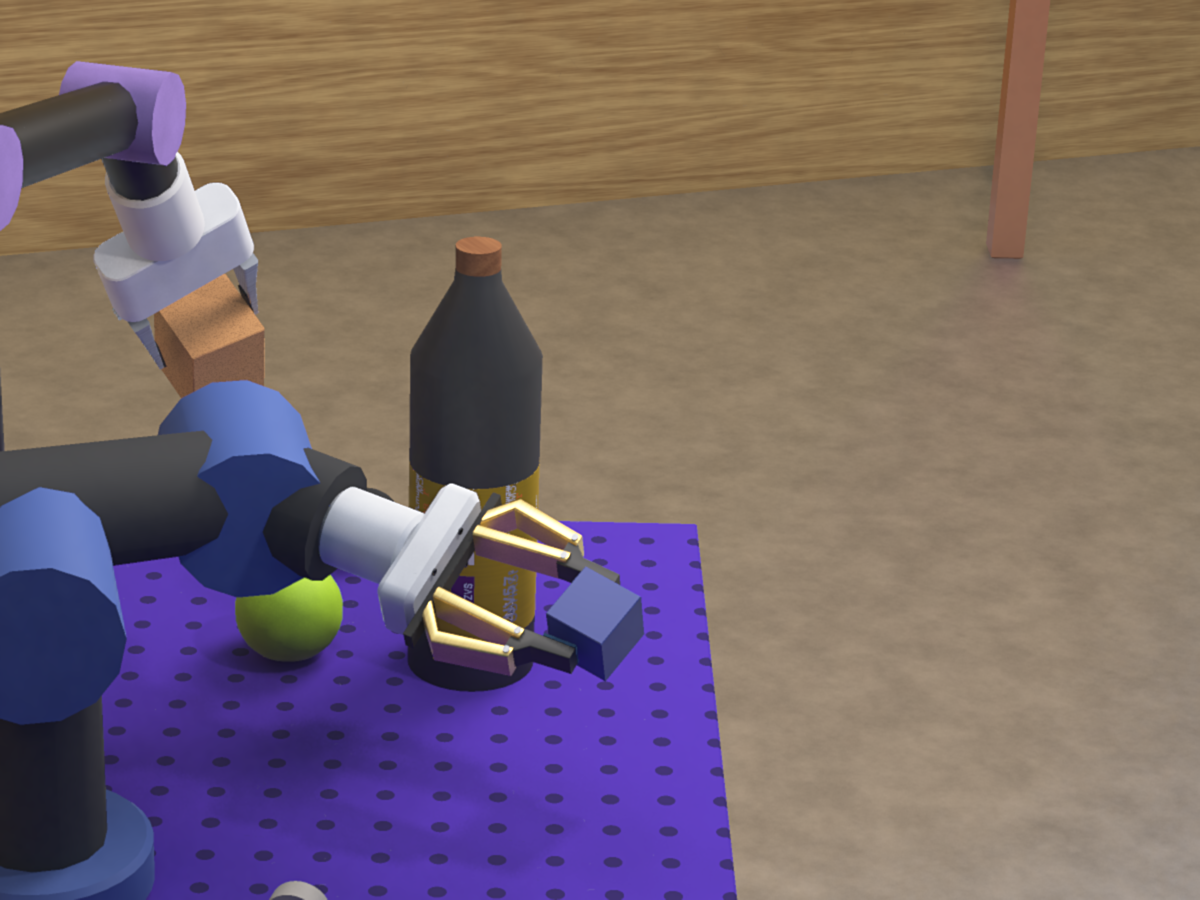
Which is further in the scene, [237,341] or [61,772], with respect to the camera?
[237,341]

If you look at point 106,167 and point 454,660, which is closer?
point 454,660

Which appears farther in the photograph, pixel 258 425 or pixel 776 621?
pixel 776 621

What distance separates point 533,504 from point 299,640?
0.614 ft

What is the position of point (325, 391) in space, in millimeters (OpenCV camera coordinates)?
(-391, -83, 4276)

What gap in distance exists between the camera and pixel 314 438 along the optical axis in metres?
4.136

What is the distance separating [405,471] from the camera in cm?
405.4

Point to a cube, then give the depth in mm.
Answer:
(597, 622), 1816 mm

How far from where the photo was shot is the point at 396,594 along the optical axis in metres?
1.836

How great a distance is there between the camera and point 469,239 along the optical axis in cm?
196.9

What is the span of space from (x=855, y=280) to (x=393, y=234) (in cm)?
74.4

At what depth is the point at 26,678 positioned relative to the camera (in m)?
1.704

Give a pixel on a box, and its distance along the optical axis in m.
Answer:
(210,338), 2.321 m

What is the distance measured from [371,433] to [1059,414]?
0.983 m

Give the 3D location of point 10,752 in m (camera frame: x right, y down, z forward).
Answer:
(-0.342, 0.176, 1.746)

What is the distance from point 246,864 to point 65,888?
0.434 ft

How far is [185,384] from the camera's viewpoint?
2349 mm

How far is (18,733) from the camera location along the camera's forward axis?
5.705 ft

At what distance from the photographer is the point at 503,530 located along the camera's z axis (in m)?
1.896
